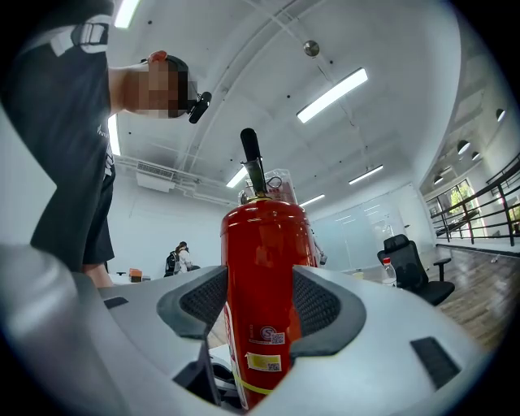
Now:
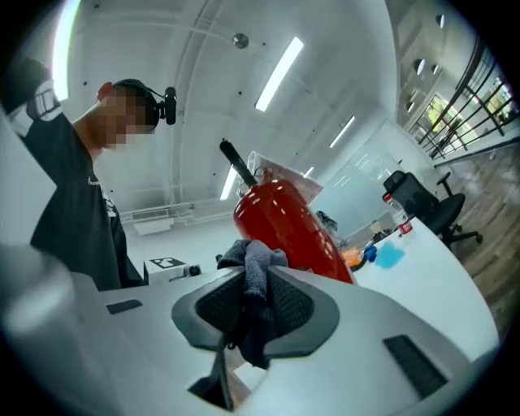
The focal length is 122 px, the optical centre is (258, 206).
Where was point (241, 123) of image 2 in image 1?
[277, 124]
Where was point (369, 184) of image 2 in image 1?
[369, 233]
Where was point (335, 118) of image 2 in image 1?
[366, 159]
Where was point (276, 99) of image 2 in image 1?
[319, 117]
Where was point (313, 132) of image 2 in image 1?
[339, 163]
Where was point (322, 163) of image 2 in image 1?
[335, 195]
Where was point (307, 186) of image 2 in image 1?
moved
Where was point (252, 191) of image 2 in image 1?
[255, 204]
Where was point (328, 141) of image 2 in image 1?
[349, 178]
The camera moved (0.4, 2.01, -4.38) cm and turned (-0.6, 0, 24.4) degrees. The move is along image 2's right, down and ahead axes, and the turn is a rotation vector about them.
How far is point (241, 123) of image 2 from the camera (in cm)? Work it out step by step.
In image 1: (277, 124)
Lens distortion: too large to triangulate
Depth by eye: about 258.8 cm
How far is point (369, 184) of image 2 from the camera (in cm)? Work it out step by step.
In image 1: (369, 233)
Lens distortion: too large to triangulate
Depth by eye: about 360.2 cm
